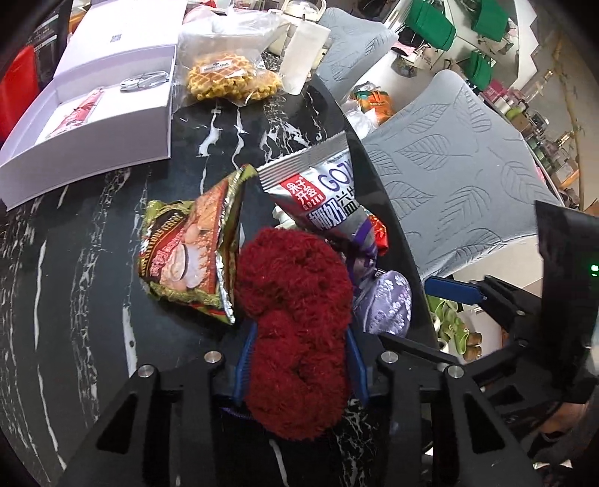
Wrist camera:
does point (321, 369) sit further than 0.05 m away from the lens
yes
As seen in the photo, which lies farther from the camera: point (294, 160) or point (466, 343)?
point (466, 343)
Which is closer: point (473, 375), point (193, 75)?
point (473, 375)
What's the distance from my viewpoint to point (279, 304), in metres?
0.095 m
